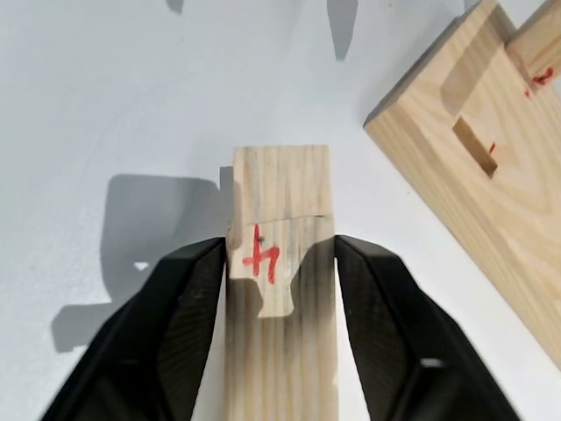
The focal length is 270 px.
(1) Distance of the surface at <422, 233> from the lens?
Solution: 5.8 in
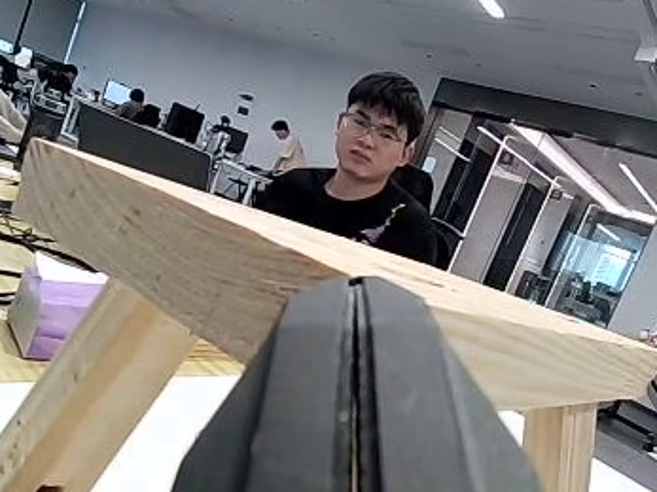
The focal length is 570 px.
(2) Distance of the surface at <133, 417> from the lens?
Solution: 7.1 in
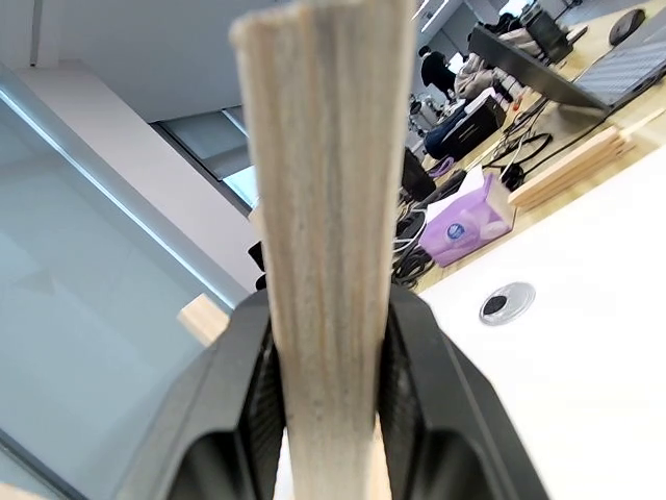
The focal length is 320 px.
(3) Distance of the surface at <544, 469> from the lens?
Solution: 6.9 in
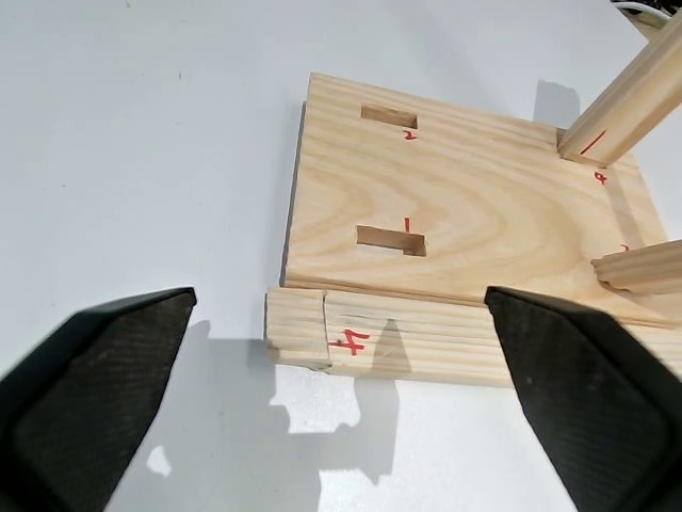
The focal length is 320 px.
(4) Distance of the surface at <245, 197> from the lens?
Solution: 7.1 in
